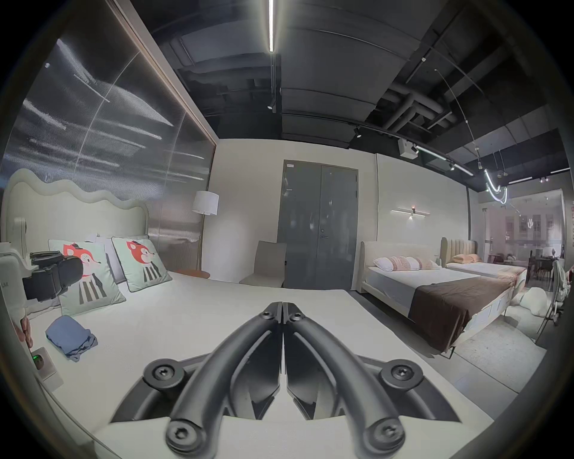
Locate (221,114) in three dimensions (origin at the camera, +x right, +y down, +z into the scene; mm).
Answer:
(-1432, -2547, 2972)

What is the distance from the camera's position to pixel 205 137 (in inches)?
98.08

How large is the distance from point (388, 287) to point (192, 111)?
3.717 meters

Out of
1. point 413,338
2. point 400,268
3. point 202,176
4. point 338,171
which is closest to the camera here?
point 413,338

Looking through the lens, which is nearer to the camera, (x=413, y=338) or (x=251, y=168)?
(x=413, y=338)

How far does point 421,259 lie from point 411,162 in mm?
2278

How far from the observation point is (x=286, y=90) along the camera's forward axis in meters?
1.701

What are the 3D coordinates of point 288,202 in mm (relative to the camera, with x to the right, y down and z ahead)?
(35, -493, 2949)

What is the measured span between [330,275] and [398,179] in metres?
2.469

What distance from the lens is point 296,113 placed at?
7.102 feet

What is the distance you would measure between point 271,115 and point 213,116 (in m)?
1.325

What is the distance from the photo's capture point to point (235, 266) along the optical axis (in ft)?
9.256

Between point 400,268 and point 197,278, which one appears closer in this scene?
point 197,278

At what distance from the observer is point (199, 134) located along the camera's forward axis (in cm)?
227.5

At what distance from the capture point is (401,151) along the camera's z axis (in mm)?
3012

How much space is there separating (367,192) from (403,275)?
1.732 metres

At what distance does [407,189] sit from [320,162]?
2.012 metres

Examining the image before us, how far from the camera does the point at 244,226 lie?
287.5 centimetres

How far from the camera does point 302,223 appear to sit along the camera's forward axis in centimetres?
294.8

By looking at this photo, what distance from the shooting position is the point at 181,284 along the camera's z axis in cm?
108.7

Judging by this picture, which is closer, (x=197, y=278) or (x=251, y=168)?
(x=197, y=278)

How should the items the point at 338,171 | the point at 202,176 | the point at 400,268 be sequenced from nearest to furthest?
the point at 400,268
the point at 202,176
the point at 338,171

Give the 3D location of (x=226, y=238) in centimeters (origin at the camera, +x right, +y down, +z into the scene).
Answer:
(-105.6, 13.4, 283.3)
